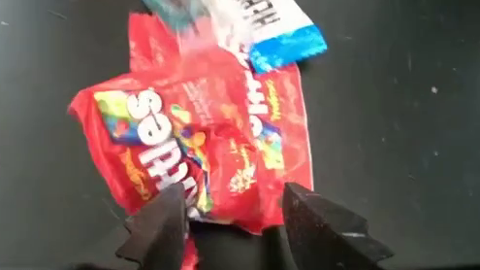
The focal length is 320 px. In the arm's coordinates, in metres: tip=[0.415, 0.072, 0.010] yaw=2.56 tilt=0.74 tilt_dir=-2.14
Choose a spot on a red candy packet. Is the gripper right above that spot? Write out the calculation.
Red candy packet: at (182, 141)
Where the gripper would land: (231, 201)
Offset right in the picture ≈ -0.018 m
Offset up in the picture ≈ 0.020 m
Picture right, in the arm's axes = (cos(yaw), sin(yaw)) = (cos(2.56), sin(2.56)) = (-0.836, 0.549)
Picture up, in the arm's axes = (-sin(yaw), cos(yaw)) = (-0.549, -0.836)
Move = offset right × picture right + offset up × picture up = -0.018 × (-0.836, 0.549) + 0.020 × (-0.549, -0.836) = (0.004, -0.027) m
Target = tip + move = (0.415, 0.072) + (0.004, -0.027) = (0.419, 0.045) m
Length of the move = √(0.004² + (-0.027)²) = 0.027 m
Lined up (within 0.02 m)? 0.027 ≥ 0.02, so no
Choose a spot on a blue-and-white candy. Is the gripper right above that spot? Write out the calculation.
Blue-and-white candy: at (251, 14)
Where the gripper would land: (231, 201)
Offset right in the picture ≈ 0.011 m
Offset up in the picture ≈ 0.083 m
Picture right, in the arm's axes = (cos(yaw), sin(yaw)) = (cos(2.56), sin(2.56)) = (-0.836, 0.549)
Picture up, in the arm's axes = (-sin(yaw), cos(yaw)) = (-0.549, -0.836)
Move = offset right × picture right + offset up × picture up = 0.011 × (-0.836, 0.549) + 0.083 × (-0.549, -0.836) = (-0.055, -0.063) m
Target = tip + move = (0.415, 0.072) + (-0.055, -0.063) = (0.360, 0.009) m
Length of the move = √((-0.055)² + (-0.063)²) = 0.084 m
Lined up (within 0.02 m)? 0.084 ≥ 0.02, so no
